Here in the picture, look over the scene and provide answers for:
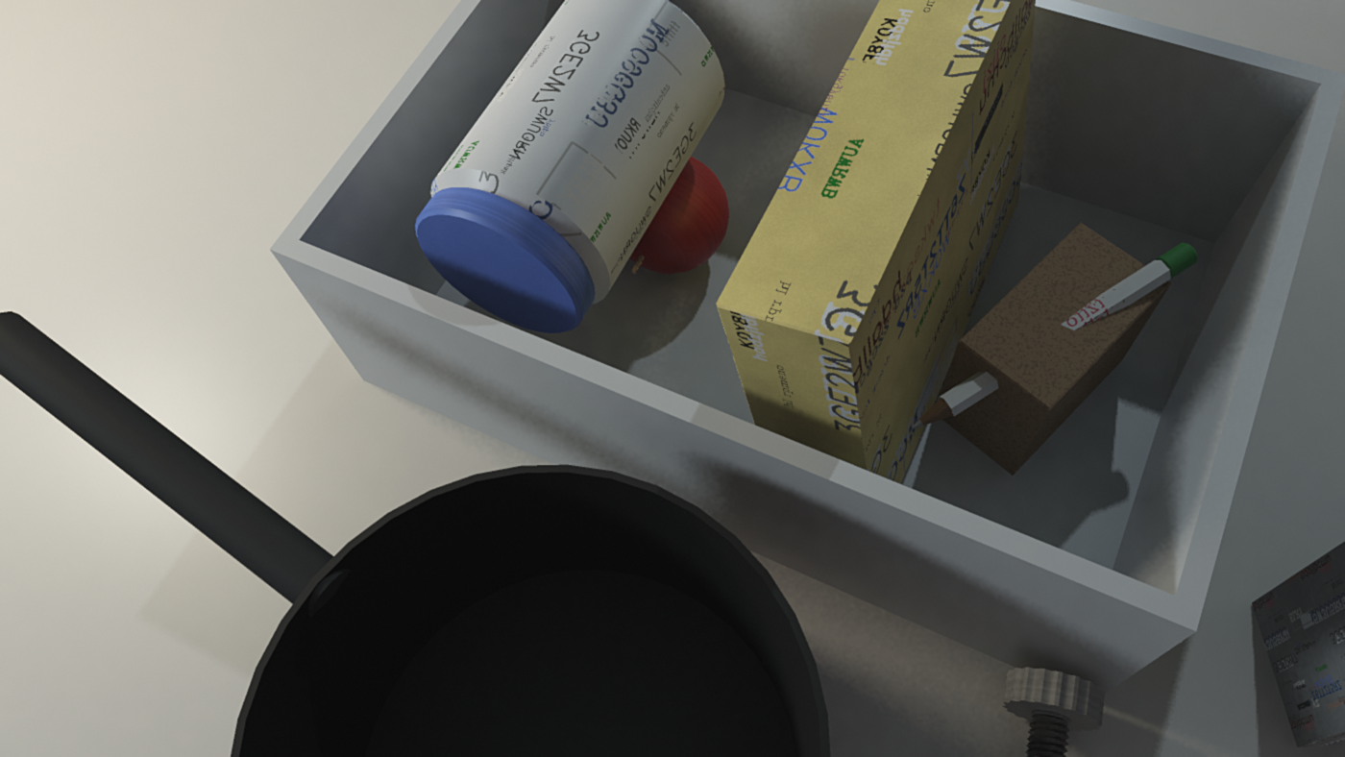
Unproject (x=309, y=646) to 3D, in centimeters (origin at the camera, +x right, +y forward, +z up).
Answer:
(-13.5, 39.2, -9.9)

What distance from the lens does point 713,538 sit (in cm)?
38.7

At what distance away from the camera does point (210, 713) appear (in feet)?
1.56

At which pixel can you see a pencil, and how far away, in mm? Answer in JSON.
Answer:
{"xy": [1076, 321], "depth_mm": 450}

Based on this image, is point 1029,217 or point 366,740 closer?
point 366,740

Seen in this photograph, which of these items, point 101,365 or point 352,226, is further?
point 101,365

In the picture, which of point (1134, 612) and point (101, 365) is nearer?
point (1134, 612)

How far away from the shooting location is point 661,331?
0.55 m

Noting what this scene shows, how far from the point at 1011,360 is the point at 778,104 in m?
0.24

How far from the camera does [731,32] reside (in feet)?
1.90

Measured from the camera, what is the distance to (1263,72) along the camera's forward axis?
452 millimetres

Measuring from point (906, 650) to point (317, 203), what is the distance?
1.057ft

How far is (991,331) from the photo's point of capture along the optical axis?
17.79 inches

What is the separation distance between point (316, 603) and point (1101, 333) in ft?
1.09

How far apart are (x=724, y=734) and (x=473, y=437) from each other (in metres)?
0.19

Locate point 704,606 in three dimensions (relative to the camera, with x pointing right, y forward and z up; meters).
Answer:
(0.015, 0.478, -0.103)

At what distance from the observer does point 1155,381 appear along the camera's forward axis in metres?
0.51

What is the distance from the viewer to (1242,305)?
1.394 feet
